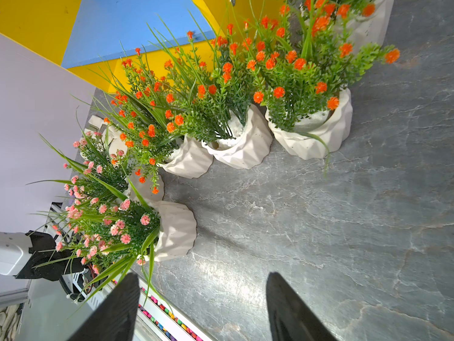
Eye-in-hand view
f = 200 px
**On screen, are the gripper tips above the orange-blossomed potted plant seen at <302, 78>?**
No.

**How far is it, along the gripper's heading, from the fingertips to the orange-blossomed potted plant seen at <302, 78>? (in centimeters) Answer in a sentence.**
Measured along the approach axis, the fingertips are short of the orange-blossomed potted plant seen at <302, 78> by 12.0 centimeters.

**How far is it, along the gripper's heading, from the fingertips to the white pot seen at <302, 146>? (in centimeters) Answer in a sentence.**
Measured along the approach axis, the fingertips are short of the white pot seen at <302, 146> by 15.8 centimeters.

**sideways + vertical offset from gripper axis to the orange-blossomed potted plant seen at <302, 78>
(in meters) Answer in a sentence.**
The alignment correction needed for the orange-blossomed potted plant seen at <302, 78> in gripper coordinates is 0.083 meters to the right and 0.076 meters up.

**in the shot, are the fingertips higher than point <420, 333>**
Yes.

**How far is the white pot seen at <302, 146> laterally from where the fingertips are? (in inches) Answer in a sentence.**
Measured left/right from the fingertips, the white pot seen at <302, 146> sits 4.5 inches to the right.

